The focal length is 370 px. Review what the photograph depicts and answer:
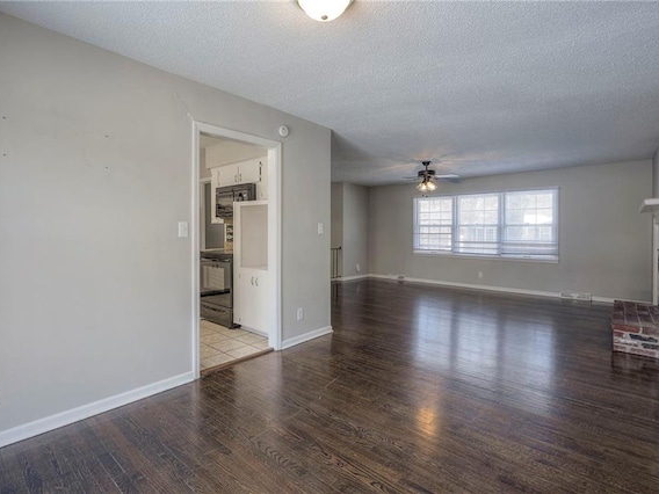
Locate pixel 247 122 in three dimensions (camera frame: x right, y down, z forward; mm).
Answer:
(-772, -1173, 3443)

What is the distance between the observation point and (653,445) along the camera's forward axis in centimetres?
225

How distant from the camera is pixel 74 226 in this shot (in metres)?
2.36

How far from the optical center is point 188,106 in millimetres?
2982

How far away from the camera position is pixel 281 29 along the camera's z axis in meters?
2.26

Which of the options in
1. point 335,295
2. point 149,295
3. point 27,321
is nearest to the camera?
point 27,321

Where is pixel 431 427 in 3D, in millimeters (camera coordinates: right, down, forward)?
(652, 1163, 2406)

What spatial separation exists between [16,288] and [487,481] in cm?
283

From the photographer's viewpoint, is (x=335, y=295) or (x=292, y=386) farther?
(x=335, y=295)

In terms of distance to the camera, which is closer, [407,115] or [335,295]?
[407,115]

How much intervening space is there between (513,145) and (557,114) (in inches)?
54.4

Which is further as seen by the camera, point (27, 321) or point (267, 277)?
point (267, 277)

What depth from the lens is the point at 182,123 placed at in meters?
2.94

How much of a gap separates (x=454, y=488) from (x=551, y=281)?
21.7 ft

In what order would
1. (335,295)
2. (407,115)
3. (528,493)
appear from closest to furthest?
(528,493) → (407,115) → (335,295)

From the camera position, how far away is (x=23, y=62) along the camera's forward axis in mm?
2158

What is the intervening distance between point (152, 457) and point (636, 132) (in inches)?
234

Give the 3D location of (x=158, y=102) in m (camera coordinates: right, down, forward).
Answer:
(-1.32, -1.11, 2.79)

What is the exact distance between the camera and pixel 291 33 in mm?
2299

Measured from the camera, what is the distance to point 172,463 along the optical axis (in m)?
1.99

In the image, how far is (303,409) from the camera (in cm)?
261

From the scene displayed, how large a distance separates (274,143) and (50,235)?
2133 mm

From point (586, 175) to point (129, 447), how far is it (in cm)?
792
